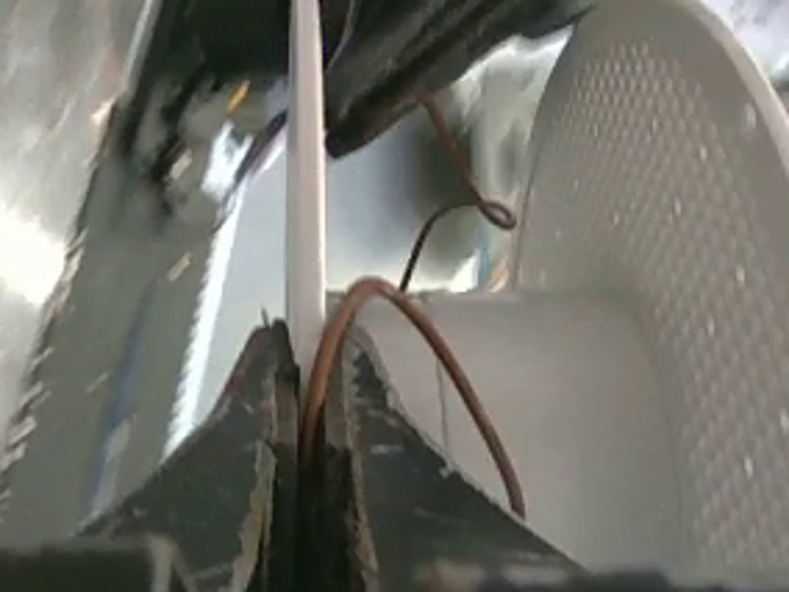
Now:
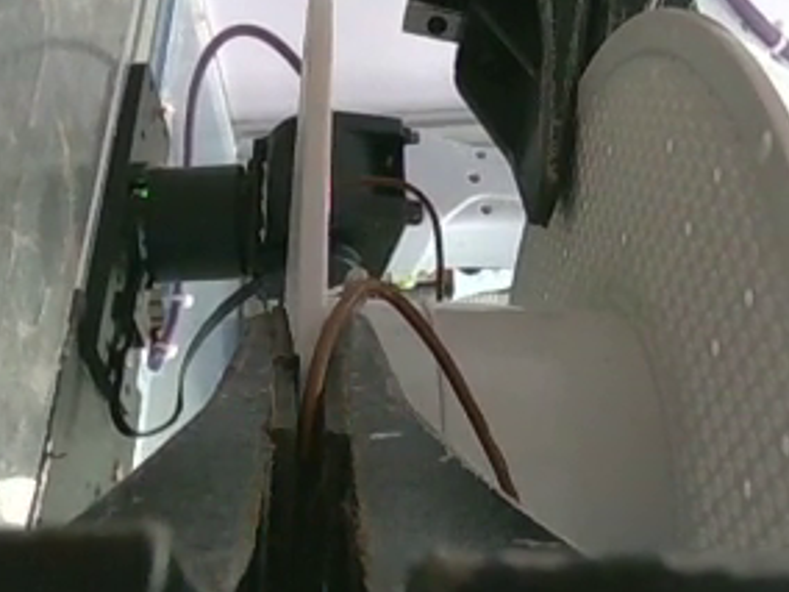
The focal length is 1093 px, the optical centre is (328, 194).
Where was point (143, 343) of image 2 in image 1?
[208, 144]
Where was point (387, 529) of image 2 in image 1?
on the gripper
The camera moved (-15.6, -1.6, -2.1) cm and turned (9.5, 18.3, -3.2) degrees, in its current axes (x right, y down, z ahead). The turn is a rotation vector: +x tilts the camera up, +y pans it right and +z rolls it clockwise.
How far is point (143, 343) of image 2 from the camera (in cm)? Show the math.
In image 1: (208, 144)
Lens distortion: small
Corrected for the turn = (208, 144) rotated by (-9.5, -18.3, 3.2) degrees = (-176, 313)
Shift in x = -176 - 143 = -319 px
Pixels from centre = -176 - 328 = -504 px
Depth = (focal length * move right - pixels from centre * move ahead) / shift = (1093 * (-15.6) - (-504) * (-2.1)) / (-319) = (-17050.8 - 1058.4) / (-319) = -18109.2 / (-319) = 56.8 cm
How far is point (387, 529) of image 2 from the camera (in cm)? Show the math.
In image 1: it moves with the camera, so can't triangulate
Depth by eye ≈ 7.7 cm
